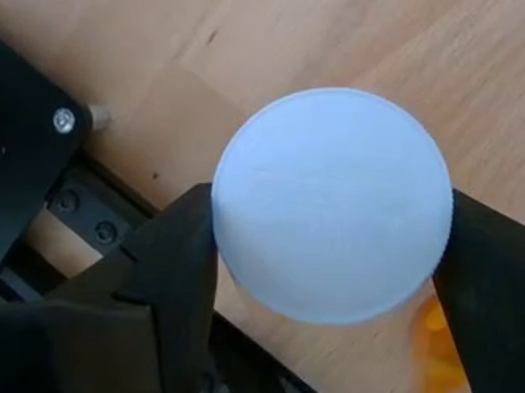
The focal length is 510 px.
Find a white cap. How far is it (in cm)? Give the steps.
Location: (332, 182)
Edge pixels: (214, 206), (451, 206)
Apparent size = 451 - 214 = 237 px
Real size ≈ 4.3 cm
Distance from the camera = focal length * real size / apparent size = 510 * 4.3 / 237 = 9.3 cm
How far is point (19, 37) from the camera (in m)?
0.234
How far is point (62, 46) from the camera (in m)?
0.231
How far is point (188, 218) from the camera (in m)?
0.087
